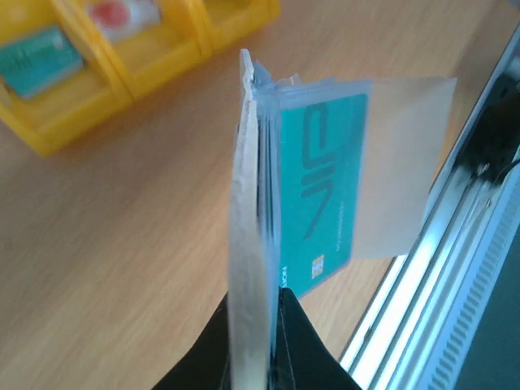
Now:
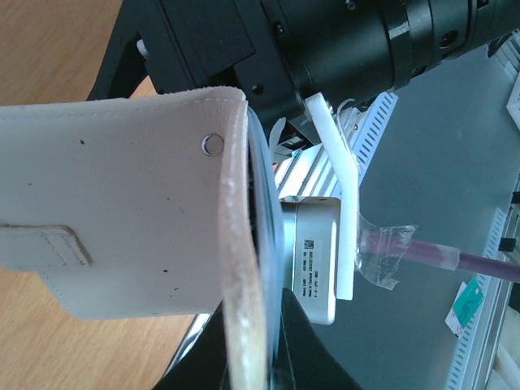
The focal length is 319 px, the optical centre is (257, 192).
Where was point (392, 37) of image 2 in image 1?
out of view
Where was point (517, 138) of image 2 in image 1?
out of view
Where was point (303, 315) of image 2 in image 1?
on the gripper
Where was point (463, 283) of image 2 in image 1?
out of view
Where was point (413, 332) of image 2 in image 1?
out of view
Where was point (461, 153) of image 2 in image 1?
out of view
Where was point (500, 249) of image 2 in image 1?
out of view
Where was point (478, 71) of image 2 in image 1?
out of view
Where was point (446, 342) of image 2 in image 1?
out of view
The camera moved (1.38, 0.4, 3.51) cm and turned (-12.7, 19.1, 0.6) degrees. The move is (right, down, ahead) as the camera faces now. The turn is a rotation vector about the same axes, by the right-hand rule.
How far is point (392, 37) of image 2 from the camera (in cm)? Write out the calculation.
In image 1: out of view, so can't triangulate
Depth ~ 10.1 cm
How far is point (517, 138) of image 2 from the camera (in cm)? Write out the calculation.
In image 1: out of view, so can't triangulate
Depth ~ 70.1 cm
